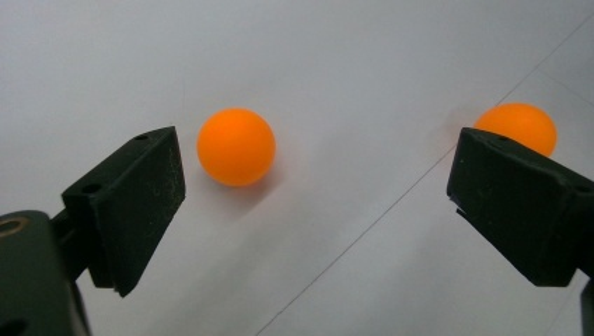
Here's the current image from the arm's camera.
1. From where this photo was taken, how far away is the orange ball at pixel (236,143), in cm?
14.5
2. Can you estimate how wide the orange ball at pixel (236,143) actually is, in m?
0.039
